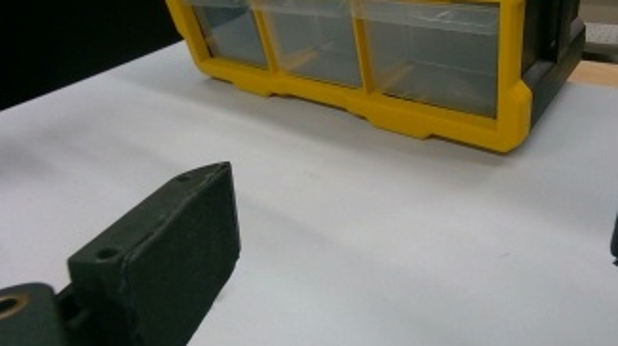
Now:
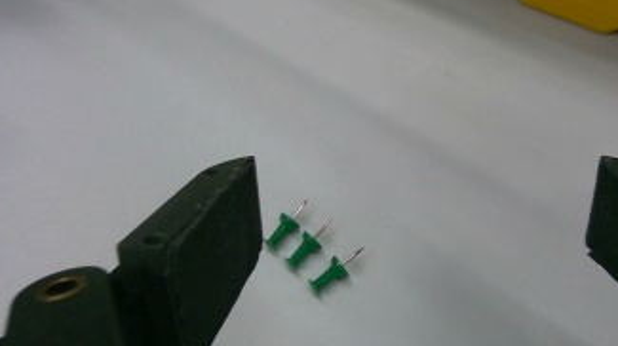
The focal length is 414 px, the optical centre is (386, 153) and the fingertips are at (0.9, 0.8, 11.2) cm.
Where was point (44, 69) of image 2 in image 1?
[36, 203]
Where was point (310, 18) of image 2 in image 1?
[230, 150]
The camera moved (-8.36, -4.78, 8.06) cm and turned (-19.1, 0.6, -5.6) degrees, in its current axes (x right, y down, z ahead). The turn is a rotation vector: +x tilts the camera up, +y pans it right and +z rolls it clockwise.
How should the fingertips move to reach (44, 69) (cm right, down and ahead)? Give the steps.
In image 1: (36, 203)
Lens distortion: small
Without the rotation = (36, 203) rotated by (19.1, -0.6, 5.6) degrees = (21, 27)
Disparity in y = 27 - 69 = -42 px
Pixels from centre = 27 - 153 = -126 px
Depth = (focal length * move down - pixels from centre * move ahead) / disparity = (414 * (-4.78) - (-126) * 8.06) / (-42) = (-1978.92 - (-1015.56)) / (-42) = -963.36 / (-42) = 22.9 cm
Right of the camera ~ -19.1 cm
Down from the camera ~ -4.7 cm
Offset = (right, down, depth) - fingertips = (-19.1, -4.7, 22.9) - (0.9, 0.8, 11.2) = (-20.0, -5.5, 11.7) cm
Between the fingers? no
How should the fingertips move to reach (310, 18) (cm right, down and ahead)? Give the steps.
In image 1: (230, 150)
Lens distortion: small
Without the rotation = (230, 150) rotated by (19.1, -0.6, 5.6) degrees = (222, -11)
Disparity in x = 222 - 310 = -88 px
Pixels from centre = 222 - 386 = -164 px
Depth = (focal length * move right - pixels from centre * move ahead) / disparity = (414 * (-8.36) - (-164) * 8.06) / (-88) = (-3461.04 - (-1321.84)) / (-88) = -2139.2 / (-88) = 24.3 cm
Right of the camera = (x - centre x) * depth / focal length = (310 - 386) * 24.3 / 414 = -4.5 cm
Down from the camera = (y - centre y) * depth / focal length = (18 - 153) * 24.3 / 414 = -7.9 cm
Offset = (right, down, depth) - fingertips = (-4.5, -7.9, 24.3) - (0.9, 0.8, 11.2) = (-5.4, -8.7, 13.1) cm
Between the fingers? no
